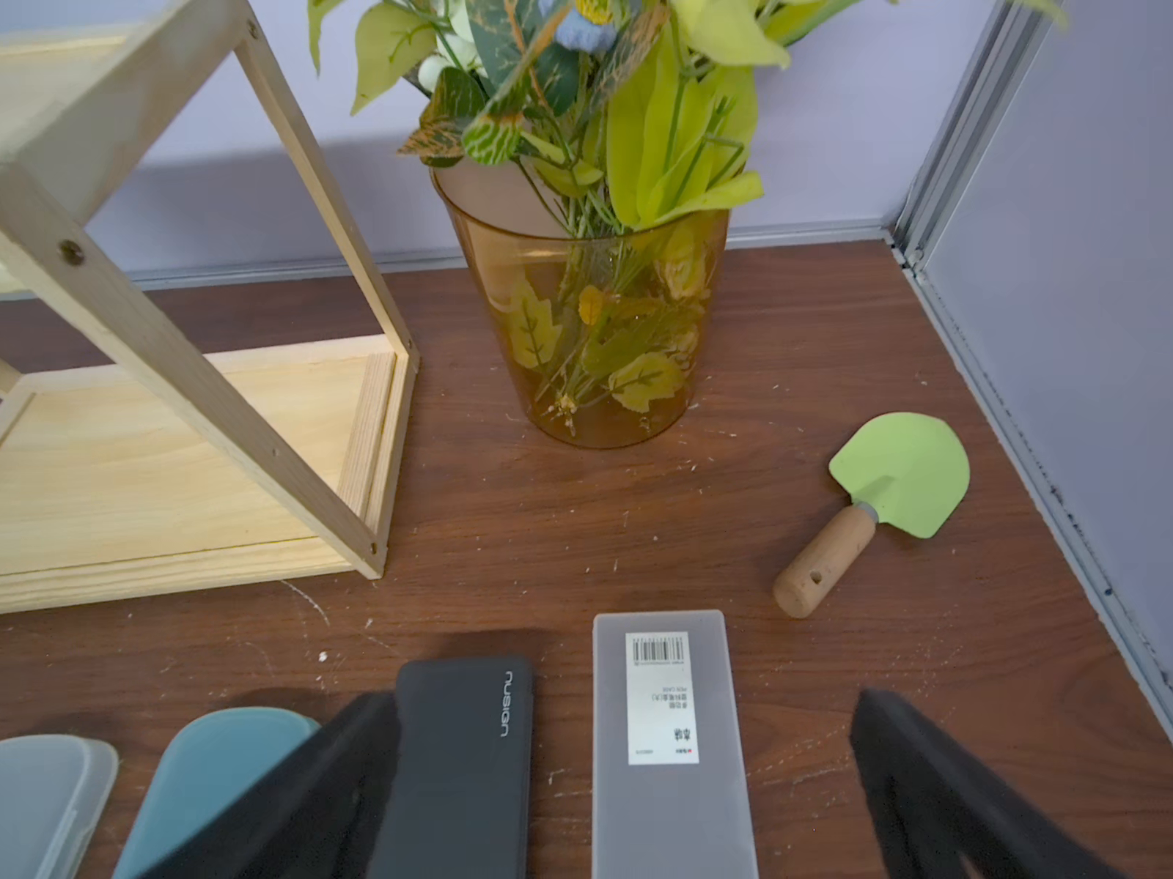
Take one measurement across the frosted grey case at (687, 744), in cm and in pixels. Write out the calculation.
Physical span: about 7.0 cm
Edge pixels: (594, 744), (740, 744)
Apparent span = 740 - 594 = 146 px
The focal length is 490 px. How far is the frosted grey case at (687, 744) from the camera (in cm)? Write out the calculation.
Depth = focal length * physical span / apparent span = 490 * 7.0 / 146 = 23.5 cm
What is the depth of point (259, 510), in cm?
32.3
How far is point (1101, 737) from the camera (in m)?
0.249
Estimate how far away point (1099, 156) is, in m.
0.331
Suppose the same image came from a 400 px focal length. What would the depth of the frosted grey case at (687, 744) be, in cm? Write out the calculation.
Depth = focal length * physical span / apparent span = 400 * 7.0 / 146 = 19.2 cm
